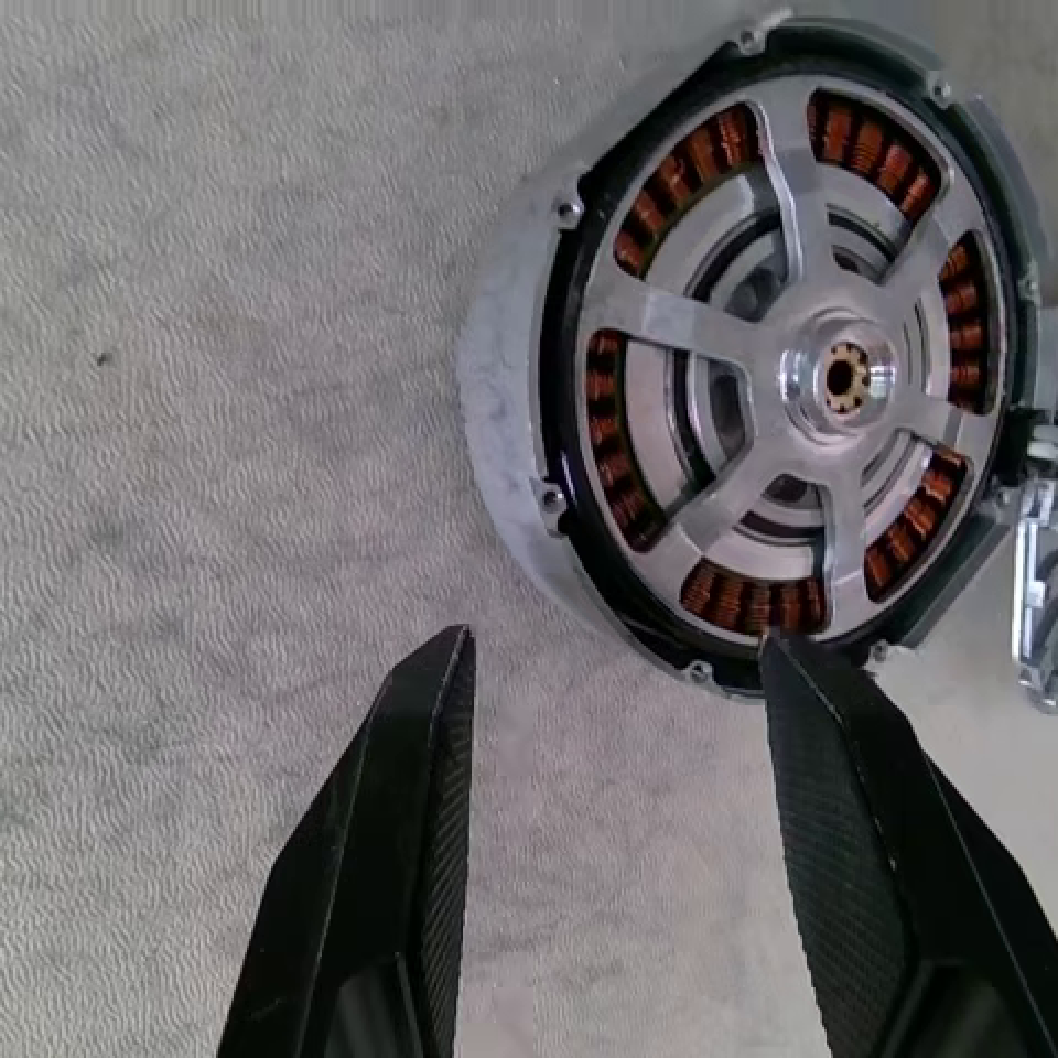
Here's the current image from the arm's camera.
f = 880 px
With the camera at the origin and axes x right, y down, z forward, what are the coordinates of the motor housing in centimetres?
(-0.3, -0.9, 11.4)

Report the vector from the camera to the spoked rotor as three numbers in centimetres, with axes x right, y down, z forward.
(3.7, -2.0, 12.3)

